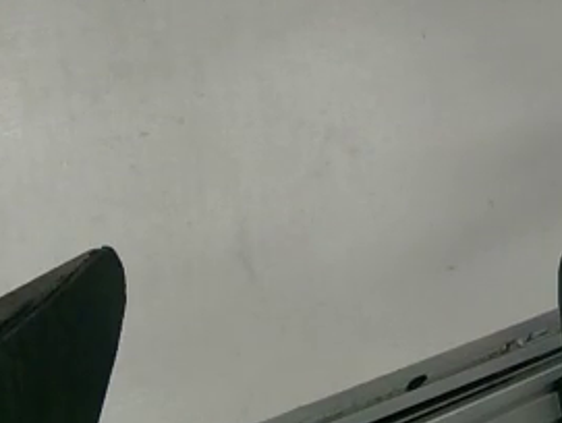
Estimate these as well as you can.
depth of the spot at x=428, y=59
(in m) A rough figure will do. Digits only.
0.56
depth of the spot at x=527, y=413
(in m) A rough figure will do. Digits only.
0.61
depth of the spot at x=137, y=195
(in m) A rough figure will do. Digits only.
0.49
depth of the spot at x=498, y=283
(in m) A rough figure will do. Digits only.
0.59
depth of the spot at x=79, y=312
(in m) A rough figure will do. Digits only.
0.13
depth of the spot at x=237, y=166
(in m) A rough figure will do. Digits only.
0.51
